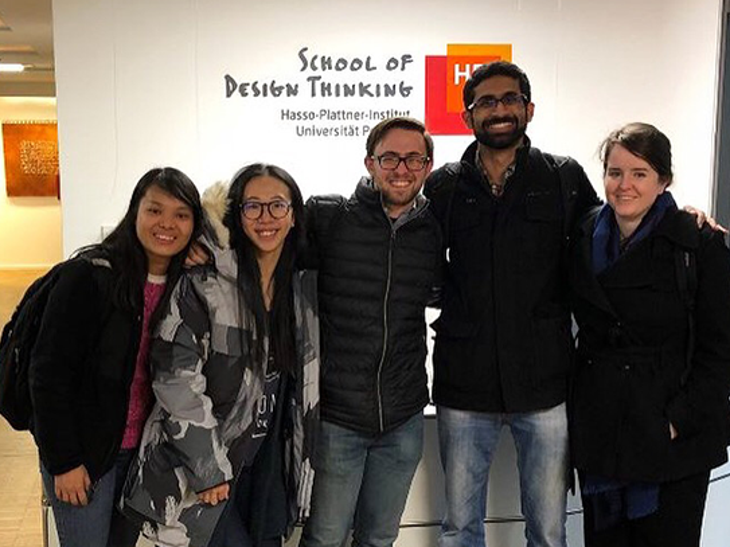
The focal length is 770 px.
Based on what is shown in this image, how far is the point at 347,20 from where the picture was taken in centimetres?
432

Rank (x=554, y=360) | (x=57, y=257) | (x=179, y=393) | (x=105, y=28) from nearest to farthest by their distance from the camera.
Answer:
1. (x=179, y=393)
2. (x=554, y=360)
3. (x=105, y=28)
4. (x=57, y=257)

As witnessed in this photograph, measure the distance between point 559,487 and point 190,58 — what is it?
3.11 m

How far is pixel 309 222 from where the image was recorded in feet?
6.76

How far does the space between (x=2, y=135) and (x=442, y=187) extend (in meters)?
12.2

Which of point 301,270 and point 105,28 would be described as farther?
point 105,28

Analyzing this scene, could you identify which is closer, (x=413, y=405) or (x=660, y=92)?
(x=413, y=405)

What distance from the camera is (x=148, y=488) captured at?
1816mm

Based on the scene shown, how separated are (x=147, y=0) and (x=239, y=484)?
3081 mm

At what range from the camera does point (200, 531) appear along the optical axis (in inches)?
72.5

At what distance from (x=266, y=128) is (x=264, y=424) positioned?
2.72 m

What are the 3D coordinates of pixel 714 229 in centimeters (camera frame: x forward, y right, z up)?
(196, 88, 11)

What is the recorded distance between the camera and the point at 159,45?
4.17m

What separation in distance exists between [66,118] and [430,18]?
2.08 metres

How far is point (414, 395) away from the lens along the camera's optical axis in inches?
81.4

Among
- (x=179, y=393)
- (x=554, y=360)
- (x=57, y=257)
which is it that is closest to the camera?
(x=179, y=393)

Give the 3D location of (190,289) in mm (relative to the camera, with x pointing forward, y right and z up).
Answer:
(1837, -417, -38)

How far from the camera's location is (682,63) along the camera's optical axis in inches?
175

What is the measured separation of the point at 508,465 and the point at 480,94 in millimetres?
1192

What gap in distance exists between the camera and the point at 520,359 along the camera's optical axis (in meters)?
2.07

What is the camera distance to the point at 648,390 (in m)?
1.96

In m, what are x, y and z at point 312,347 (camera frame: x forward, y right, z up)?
(1.95, -0.13, -0.19)

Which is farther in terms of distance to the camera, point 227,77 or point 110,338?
point 227,77
